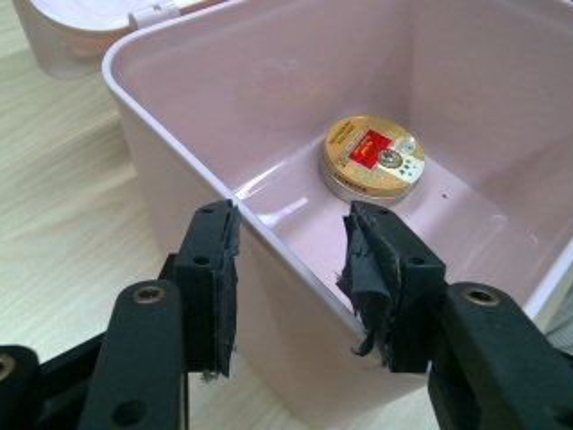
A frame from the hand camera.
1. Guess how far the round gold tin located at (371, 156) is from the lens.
Approximately 26.8 cm
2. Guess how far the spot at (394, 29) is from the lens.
Approximately 26.5 cm
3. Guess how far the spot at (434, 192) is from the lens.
Approximately 28.7 cm
